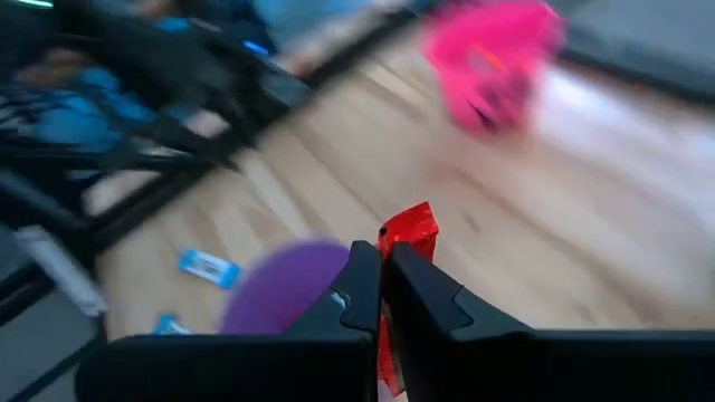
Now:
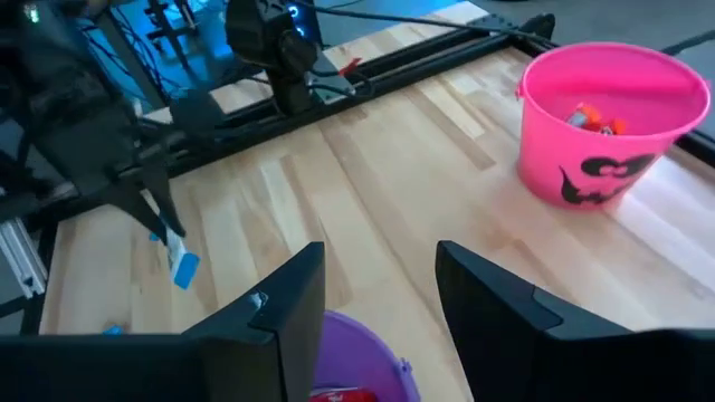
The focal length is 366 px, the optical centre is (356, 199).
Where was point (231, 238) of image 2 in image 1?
[239, 231]
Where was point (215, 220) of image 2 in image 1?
[222, 222]
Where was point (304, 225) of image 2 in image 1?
[293, 205]
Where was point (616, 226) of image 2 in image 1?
[532, 140]
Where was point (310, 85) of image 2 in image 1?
[270, 94]
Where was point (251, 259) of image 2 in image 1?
[259, 242]
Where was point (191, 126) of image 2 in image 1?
[184, 148]
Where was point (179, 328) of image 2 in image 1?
[217, 306]
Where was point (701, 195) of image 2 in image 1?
[591, 97]
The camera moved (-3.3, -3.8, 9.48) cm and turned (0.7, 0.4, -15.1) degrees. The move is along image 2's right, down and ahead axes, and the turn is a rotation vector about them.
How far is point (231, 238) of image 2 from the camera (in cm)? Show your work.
Match in image 1: (239, 231)
Lens distortion: small
With the camera's turn undone = (239, 231) rotated by (-0.7, -0.4, 15.1) degrees = (231, 204)
Parallax in y = 204 − 238 = -34 px
Pixels from centre = 204 − 199 = 5 px
Depth = (focal length × move down − pixels from centre × move ahead) / parallax = (366 × (-3.8) − 5 × 9.48) / (-34) = (-1390.8 − 47.4) / (-34) = -1438.2 / (-34) = 42.3 cm
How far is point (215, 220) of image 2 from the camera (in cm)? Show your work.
Match in image 1: (222, 222)
Lens distortion: small
With the camera's turn undone = (222, 222) rotated by (-0.7, -0.4, 15.1) degrees = (217, 190)
Parallax in y = 190 − 220 = -30 px
Pixels from centre = 190 − 199 = -9 px
Depth = (focal length × move down − pixels from centre × move ahead) / parallax = (366 × (-3.8) − (-9) × 9.48) / (-30) = (-1390.8 − (-85.32)) / (-30) = -1305.48 / (-30) = 43.5 cm
